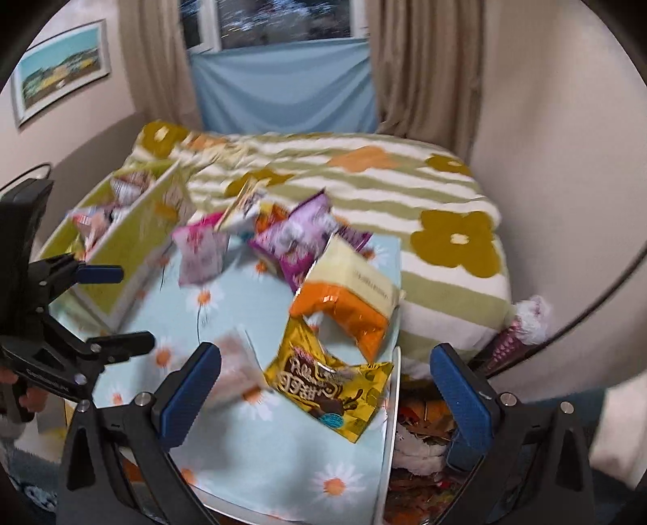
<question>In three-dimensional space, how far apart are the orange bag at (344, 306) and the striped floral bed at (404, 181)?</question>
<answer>75.8 cm</answer>
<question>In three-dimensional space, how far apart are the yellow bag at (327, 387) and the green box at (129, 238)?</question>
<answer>34.6 cm</answer>
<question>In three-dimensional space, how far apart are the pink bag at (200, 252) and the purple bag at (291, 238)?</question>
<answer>13.6 cm</answer>
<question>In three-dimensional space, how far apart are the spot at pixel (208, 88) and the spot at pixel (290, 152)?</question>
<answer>97.4 cm</answer>
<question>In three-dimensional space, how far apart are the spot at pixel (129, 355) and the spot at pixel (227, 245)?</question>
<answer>25.0 cm</answer>
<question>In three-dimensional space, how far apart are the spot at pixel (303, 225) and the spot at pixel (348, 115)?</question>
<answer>142.4 cm</answer>
